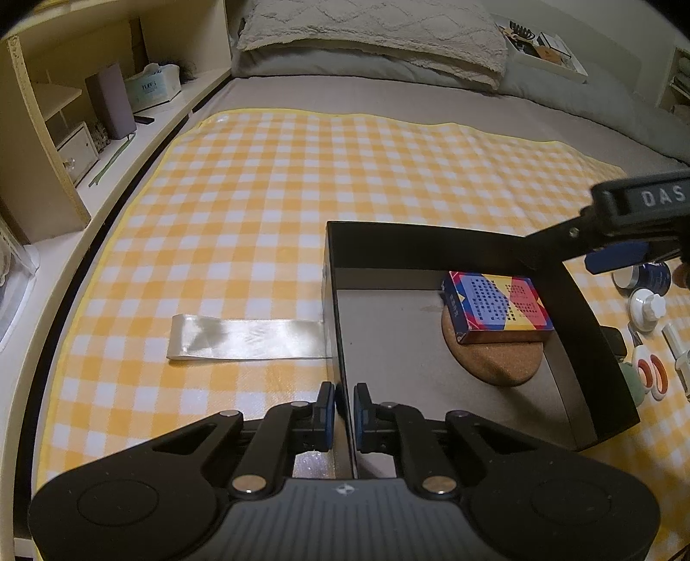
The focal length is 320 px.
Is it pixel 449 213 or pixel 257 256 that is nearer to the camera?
pixel 257 256

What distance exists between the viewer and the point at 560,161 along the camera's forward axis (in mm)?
471

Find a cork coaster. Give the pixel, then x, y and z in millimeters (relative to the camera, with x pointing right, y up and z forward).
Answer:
[492, 367], at (114, -41, 225)

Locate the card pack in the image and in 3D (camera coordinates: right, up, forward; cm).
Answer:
(495,306), at (12.2, 0.6, 23.7)

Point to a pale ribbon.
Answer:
(242,339)

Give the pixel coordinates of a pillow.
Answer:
(370, 34)

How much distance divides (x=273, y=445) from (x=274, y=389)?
0.463ft

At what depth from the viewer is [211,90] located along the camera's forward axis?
1.826 feet

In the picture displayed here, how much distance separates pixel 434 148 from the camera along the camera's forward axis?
0.46 m

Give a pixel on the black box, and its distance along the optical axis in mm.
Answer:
(604, 345), 178 mm

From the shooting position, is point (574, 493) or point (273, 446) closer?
point (574, 493)

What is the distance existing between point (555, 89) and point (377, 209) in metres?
0.94

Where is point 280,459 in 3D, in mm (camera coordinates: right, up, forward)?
(-15, -34, 68)

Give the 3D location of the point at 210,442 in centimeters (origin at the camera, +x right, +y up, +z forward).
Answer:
(-3.4, -3.3, 7.3)

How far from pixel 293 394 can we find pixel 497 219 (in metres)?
0.32

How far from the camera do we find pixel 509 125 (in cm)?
56.2

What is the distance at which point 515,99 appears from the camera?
703 millimetres

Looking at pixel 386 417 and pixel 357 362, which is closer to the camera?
pixel 386 417

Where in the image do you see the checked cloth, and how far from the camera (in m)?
[301,194], 0.346 m

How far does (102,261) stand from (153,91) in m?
0.48

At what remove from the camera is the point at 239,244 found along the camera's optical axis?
0.945 feet

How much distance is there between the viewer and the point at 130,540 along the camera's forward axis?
3.6cm

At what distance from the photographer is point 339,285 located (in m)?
0.26
